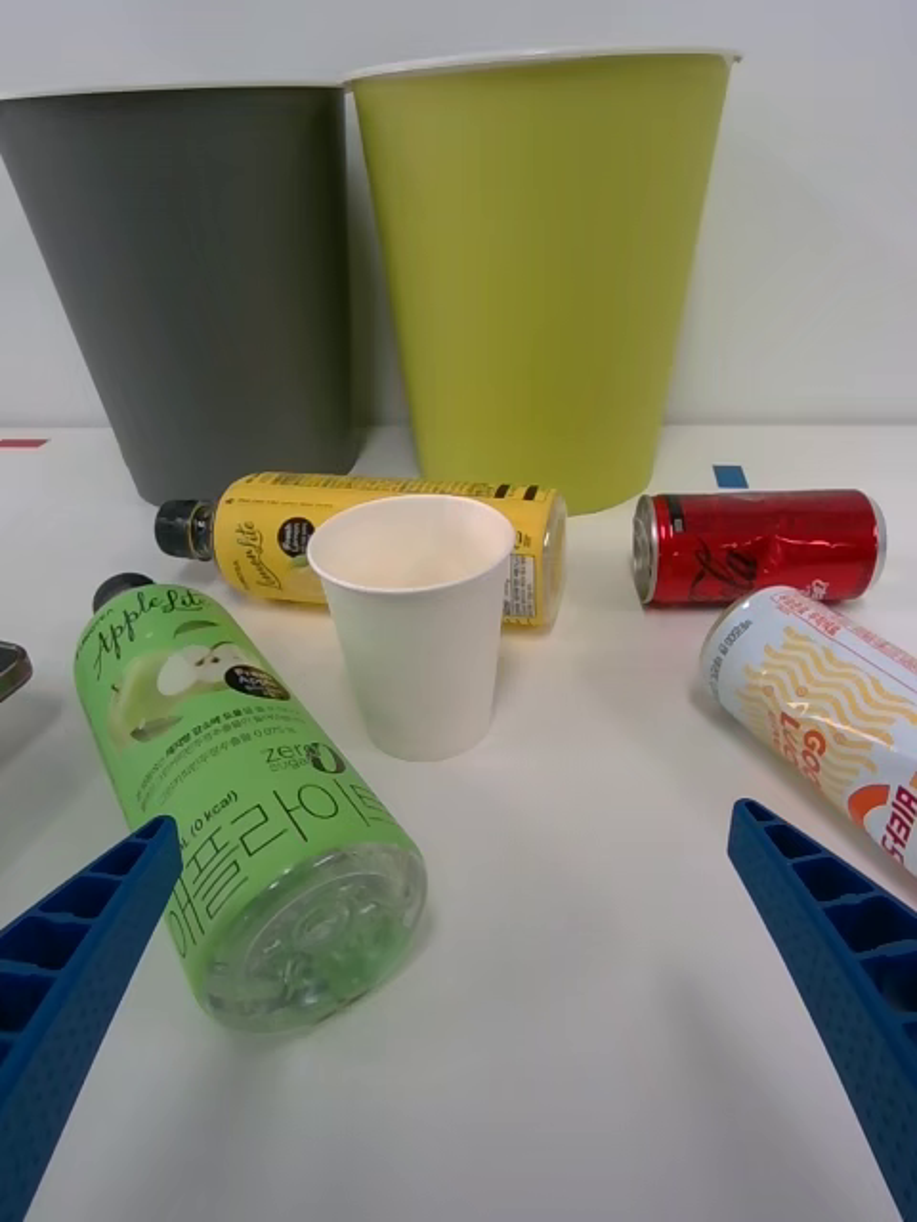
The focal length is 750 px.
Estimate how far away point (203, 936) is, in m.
0.170
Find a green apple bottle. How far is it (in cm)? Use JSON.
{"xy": [241, 800], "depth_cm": 18.6}
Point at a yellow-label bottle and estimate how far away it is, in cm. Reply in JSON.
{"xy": [285, 537], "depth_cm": 34.7}
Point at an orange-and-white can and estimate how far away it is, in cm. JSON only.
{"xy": [833, 711], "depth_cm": 23.5}
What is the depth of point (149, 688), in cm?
23.0
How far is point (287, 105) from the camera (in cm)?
37.2
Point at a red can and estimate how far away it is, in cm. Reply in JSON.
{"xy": [761, 545], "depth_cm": 33.5}
